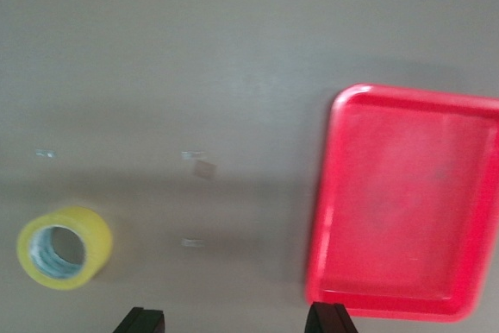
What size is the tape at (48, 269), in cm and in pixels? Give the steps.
True span: about 10.8 cm
Edges: (53, 212), (79, 286)
Apparent span = sqrt((79 - 53)^2 + (286 - 212)^2) = 78 px
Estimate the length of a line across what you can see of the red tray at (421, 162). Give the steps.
True span: about 32.8 cm
Edges: (398, 317), (433, 92)
Apparent span = sqrt((433 - 398)^2 + (317 - 92)^2) = 228 px
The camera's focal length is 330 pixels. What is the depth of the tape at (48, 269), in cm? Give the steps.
Distance = focal length * true span / apparent span = 330 * 10.8 / 78 = 45.7 cm
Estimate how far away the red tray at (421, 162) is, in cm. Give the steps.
Distance = focal length * true span / apparent span = 330 * 32.8 / 228 = 47.5 cm
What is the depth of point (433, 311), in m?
0.516
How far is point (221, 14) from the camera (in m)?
0.429
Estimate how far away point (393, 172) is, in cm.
48.2
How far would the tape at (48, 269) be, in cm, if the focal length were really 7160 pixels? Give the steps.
Distance = focal length * true span / apparent span = 7160 * 10.8 / 78 = 991.4 cm
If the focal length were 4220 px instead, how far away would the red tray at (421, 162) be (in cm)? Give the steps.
Distance = focal length * true span / apparent span = 4220 * 32.8 / 228 = 607.1 cm
